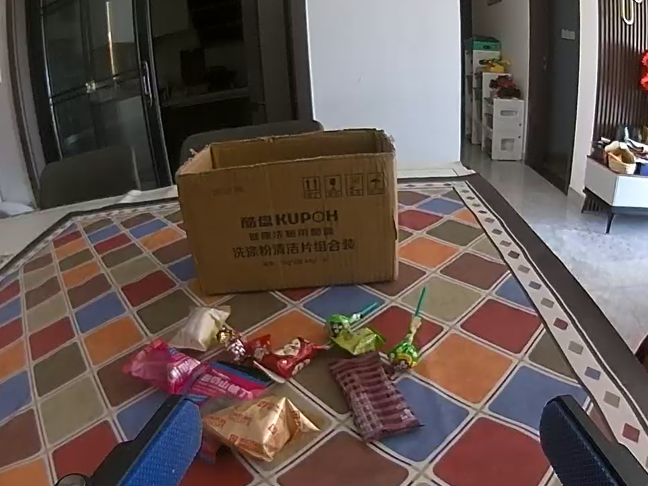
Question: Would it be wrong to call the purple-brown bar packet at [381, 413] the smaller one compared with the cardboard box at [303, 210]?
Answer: no

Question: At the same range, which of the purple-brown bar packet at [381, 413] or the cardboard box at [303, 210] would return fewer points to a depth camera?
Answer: the purple-brown bar packet

